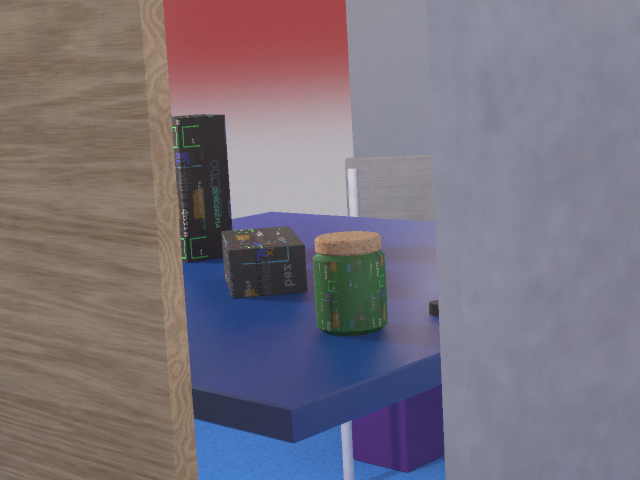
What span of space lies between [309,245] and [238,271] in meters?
0.377

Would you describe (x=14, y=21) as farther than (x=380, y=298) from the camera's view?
No

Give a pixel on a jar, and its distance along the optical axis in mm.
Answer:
(350, 283), 1115 mm

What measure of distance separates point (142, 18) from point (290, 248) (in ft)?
2.016

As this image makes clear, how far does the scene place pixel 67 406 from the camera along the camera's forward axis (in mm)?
883

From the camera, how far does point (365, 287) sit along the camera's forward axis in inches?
44.05

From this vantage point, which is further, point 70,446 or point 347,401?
point 347,401

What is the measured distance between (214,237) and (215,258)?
0.030 meters

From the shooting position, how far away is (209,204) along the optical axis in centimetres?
162.2

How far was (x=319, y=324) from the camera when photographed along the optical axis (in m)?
1.143

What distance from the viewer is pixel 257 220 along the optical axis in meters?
2.023

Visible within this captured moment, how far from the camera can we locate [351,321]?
44.13 inches

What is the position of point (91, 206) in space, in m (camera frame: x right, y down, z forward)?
(-0.163, -0.024, 0.825)

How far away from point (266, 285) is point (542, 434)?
557mm

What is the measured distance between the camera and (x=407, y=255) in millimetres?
1576

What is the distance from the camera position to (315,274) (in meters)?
1.138

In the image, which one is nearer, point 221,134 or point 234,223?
point 221,134

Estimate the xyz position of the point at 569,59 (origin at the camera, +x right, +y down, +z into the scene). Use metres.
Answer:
(0.183, -0.132, 0.845)
